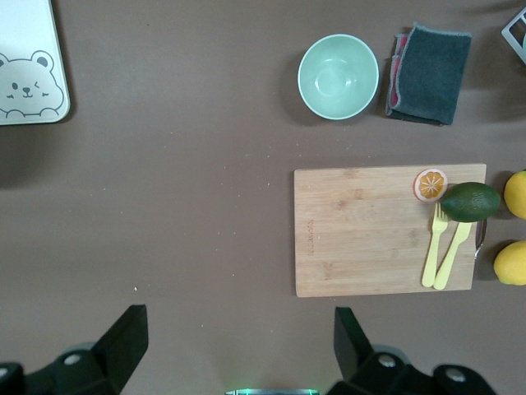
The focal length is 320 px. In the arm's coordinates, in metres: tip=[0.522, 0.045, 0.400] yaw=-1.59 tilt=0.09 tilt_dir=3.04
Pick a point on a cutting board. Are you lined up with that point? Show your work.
Cutting board: pixel (362, 226)
Going straight down, the gripper lands at: (258, 186)
Offset right in the picture ~ 0.184 m
Offset up in the picture ~ -0.072 m
Picture right, in the arm's axes = (cos(yaw), sin(yaw)) = (cos(-1.59), sin(-1.59)) = (-0.019, -1.000)
Picture up, in the arm's axes = (-sin(yaw), cos(yaw)) = (1.000, -0.019)
Move = offset right * picture right + offset up * picture up = 0.184 * (-0.019, -1.000) + (-0.072) * (1.000, -0.019) = (-0.075, -0.183) m
New position = tip + move = (0.522, 0.045) + (-0.075, -0.183) = (0.447, -0.138) m
Distance to move = sqrt((-0.075)**2 + (-0.183)**2) = 0.198 m
Lined up (within 0.02 m)? 0.198 >= 0.02, so no
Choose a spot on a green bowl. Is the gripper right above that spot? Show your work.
Green bowl: pixel (339, 67)
Going straight down, the gripper lands at: (258, 186)
Offset right in the picture ~ 0.132 m
Offset up in the picture ~ 0.193 m
Picture right, in the arm's axes = (cos(yaw), sin(yaw)) = (cos(-1.59), sin(-1.59)) = (-0.019, -1.000)
Picture up, in the arm's axes = (-sin(yaw), cos(yaw)) = (1.000, -0.019)
Move = offset right * picture right + offset up * picture up = 0.132 * (-0.019, -1.000) + 0.193 * (1.000, -0.019) = (0.190, -0.136) m
New position = tip + move = (0.522, 0.045) + (0.190, -0.136) = (0.712, -0.091) m
Distance to move = sqrt(0.190**2 + (-0.136)**2) = 0.234 m
Lined up (within 0.02 m)? 0.234 >= 0.02, so no
